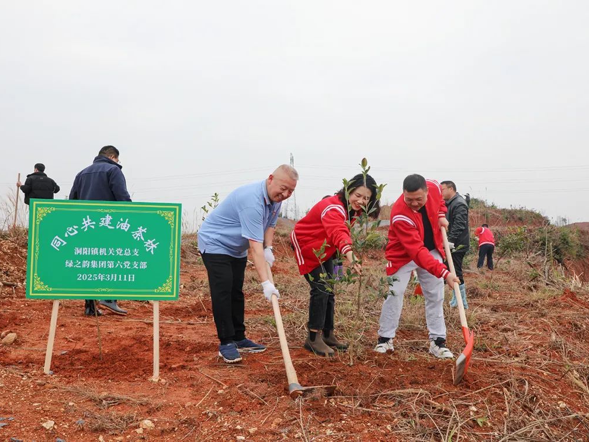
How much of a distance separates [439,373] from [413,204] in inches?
49.4

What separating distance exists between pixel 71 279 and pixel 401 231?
2.42 meters

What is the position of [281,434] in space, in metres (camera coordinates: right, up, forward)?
(-0.07, -1.09, 2.45)

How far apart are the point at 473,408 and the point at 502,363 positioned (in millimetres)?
1031

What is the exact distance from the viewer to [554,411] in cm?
288

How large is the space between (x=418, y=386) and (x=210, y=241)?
1.73 metres

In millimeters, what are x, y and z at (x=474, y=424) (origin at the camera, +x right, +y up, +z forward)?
(1008, -1135, 2670)

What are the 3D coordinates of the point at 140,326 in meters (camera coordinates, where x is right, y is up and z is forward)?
(-1.53, -1.05, 4.75)

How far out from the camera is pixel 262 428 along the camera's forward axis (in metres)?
2.49

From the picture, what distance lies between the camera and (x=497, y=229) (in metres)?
19.0

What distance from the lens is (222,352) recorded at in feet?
11.4

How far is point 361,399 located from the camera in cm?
282

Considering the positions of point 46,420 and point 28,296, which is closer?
point 46,420

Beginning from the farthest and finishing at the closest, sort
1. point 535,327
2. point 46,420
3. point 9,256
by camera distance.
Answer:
point 9,256 > point 535,327 > point 46,420

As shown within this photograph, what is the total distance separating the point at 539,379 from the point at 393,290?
1181 mm

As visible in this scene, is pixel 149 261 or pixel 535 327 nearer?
pixel 149 261

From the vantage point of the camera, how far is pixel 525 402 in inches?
115

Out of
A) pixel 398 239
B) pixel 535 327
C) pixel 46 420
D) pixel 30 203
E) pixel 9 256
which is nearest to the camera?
pixel 46 420

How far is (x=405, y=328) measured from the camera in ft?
15.7

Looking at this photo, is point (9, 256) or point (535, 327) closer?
point (535, 327)

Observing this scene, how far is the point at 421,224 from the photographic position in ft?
12.6

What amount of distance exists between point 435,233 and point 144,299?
7.71 feet

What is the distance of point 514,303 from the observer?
6.29 m
